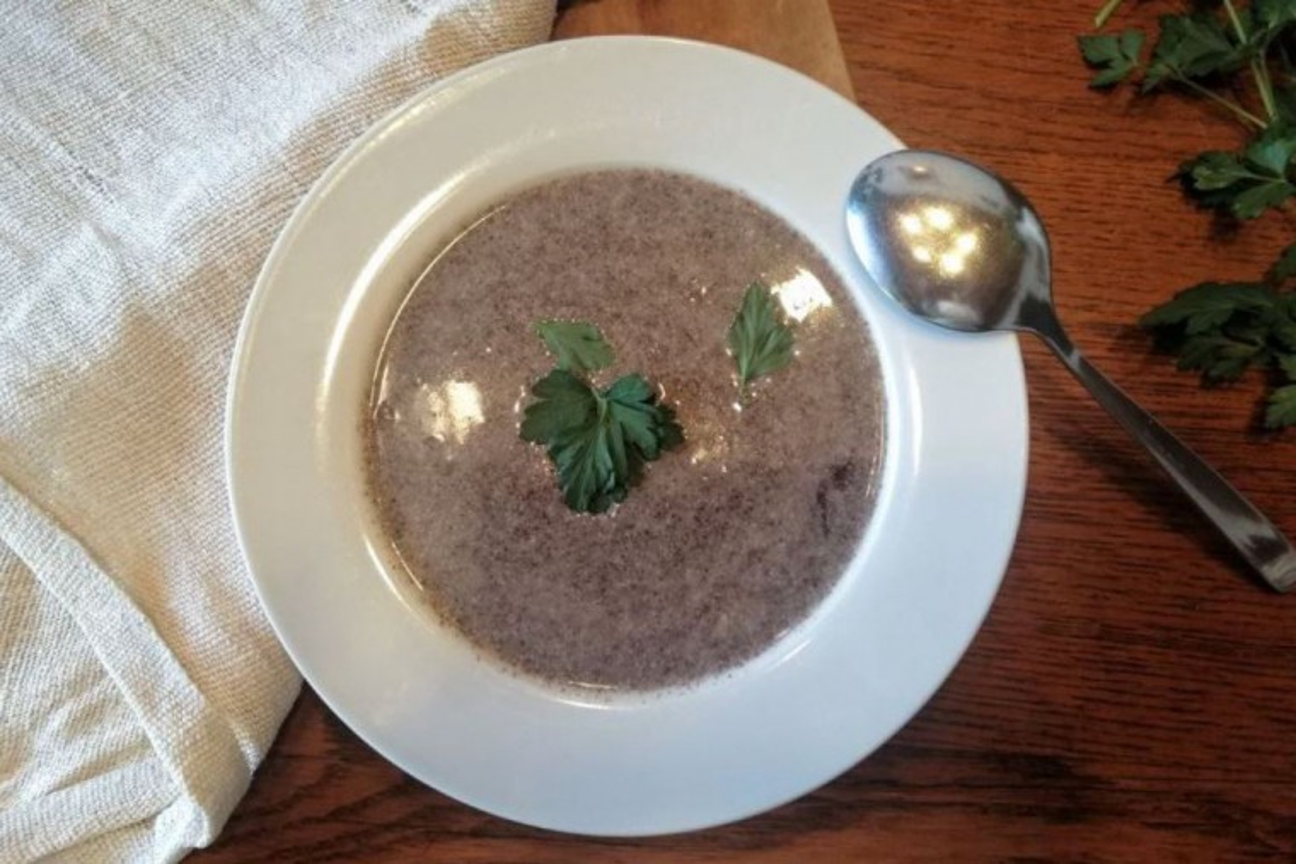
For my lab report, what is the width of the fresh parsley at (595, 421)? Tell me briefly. The fresh parsley at (595, 421) measures 3.8 centimetres across.
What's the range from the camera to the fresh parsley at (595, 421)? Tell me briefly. The camera sees the fresh parsley at (595, 421) at a depth of 46.7 centimetres.
